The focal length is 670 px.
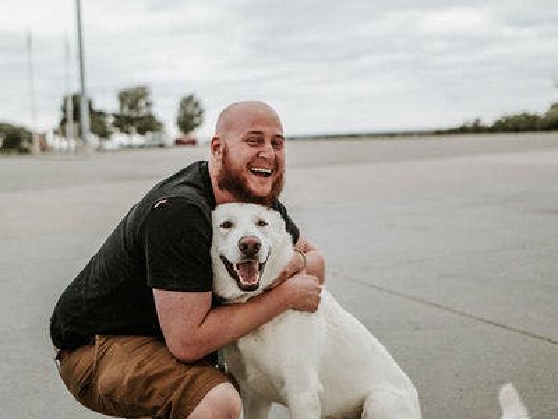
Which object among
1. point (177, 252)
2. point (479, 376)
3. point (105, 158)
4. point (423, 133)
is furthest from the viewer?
point (423, 133)

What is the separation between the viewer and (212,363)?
8.55 ft

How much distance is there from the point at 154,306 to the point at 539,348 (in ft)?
7.99

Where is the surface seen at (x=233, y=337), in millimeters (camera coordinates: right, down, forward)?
(-156, 437, 2309)

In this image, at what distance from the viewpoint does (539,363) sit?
3693 millimetres

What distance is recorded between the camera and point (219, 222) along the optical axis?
2.35 m

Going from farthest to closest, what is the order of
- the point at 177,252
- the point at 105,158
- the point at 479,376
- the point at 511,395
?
the point at 105,158, the point at 479,376, the point at 511,395, the point at 177,252

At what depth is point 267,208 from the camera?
2444mm

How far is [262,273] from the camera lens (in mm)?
2376

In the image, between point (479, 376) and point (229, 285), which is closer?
point (229, 285)

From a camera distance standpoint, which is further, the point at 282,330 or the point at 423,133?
the point at 423,133

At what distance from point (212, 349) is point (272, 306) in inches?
10.2

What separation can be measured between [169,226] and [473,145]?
28425 millimetres

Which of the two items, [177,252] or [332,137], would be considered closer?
[177,252]

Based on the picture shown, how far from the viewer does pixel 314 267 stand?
2.83 m

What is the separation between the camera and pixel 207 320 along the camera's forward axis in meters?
2.30

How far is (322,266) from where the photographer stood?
114 inches

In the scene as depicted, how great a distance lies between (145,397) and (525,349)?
2.42m

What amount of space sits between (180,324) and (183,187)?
0.48 meters

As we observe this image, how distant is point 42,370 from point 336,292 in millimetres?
2391

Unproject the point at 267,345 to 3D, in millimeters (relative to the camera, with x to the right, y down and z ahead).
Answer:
(-43, 479, 2375)

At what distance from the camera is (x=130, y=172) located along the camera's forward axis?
62.8 feet

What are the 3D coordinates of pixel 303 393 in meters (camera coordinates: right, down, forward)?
(0.08, 0.63, 2.34)
